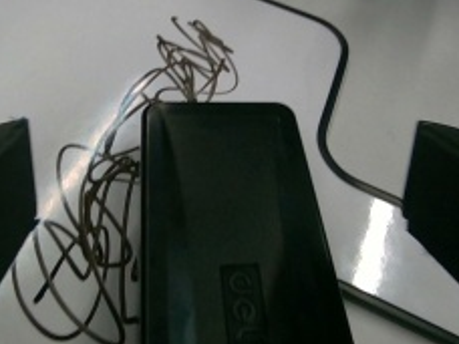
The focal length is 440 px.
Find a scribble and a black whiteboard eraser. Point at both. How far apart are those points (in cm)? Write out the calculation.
Scribble: pixel (178, 73), depth ≈ 18.5 cm
Black whiteboard eraser: pixel (228, 224), depth ≈ 11.4 cm
Offset in the image plane ≈ 4.8 cm
Depth offset = 18.5 - 11.4 = 7.1 cm
Total distance = sqrt(offset in the image plane^2 + depth offset^2) = sqrt(4.8^2 + 7.1^2) = 8.6 cm
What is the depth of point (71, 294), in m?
0.129
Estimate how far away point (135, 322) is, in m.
0.125
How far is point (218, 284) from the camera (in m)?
0.105
